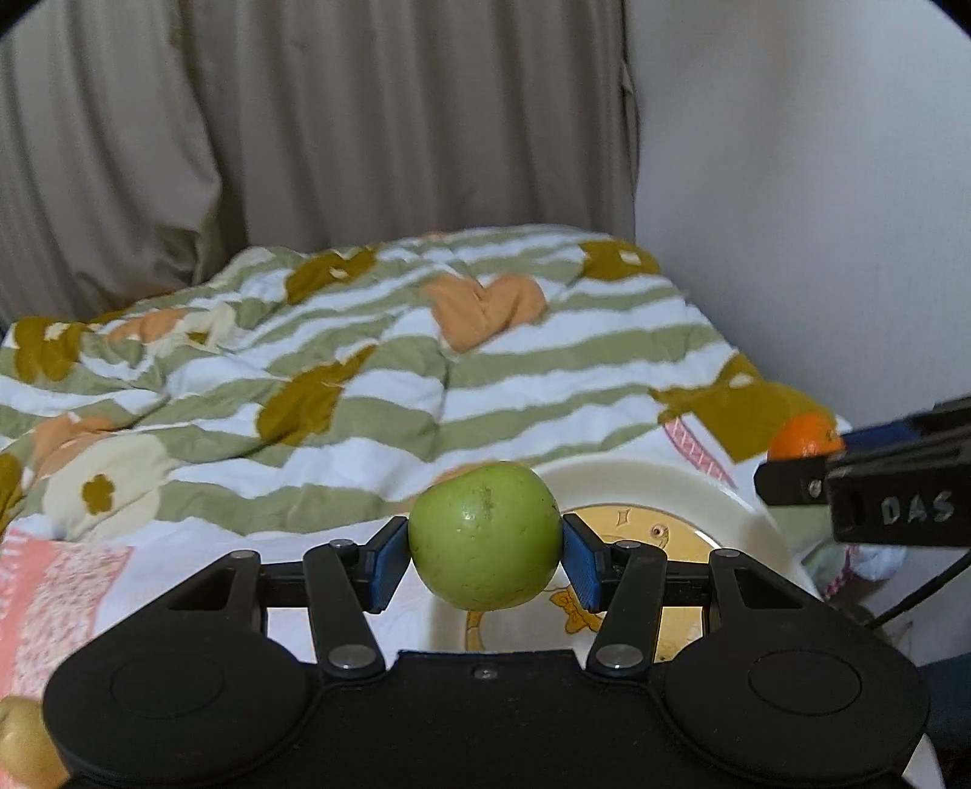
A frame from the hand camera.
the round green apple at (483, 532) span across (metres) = 0.047
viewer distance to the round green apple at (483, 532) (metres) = 0.126
